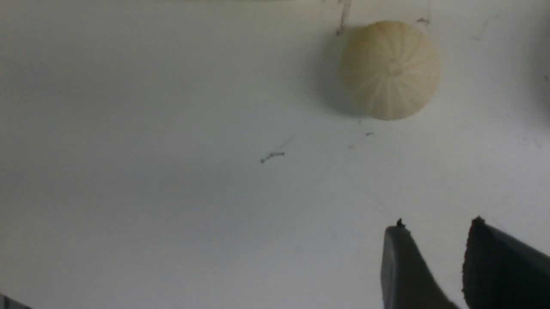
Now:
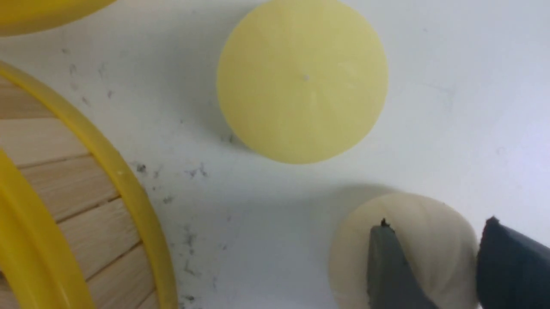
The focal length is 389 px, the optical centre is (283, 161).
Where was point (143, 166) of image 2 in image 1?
out of view
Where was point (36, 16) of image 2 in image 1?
out of view
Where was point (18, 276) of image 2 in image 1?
out of view
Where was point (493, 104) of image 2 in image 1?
out of view
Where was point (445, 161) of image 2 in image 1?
out of view
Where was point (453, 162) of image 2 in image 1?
out of view
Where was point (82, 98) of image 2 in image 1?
out of view
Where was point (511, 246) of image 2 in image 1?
on the gripper
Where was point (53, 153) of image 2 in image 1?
out of view
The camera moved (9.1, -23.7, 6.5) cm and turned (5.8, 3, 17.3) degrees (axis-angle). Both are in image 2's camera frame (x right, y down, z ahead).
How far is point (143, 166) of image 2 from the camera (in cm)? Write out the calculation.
Same point in image 1: out of view, so can't triangulate
Depth by eye ~ 15.4 cm
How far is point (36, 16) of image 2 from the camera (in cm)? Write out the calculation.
Same point in image 1: out of view, so can't triangulate
Depth by eye ~ 13.7 cm
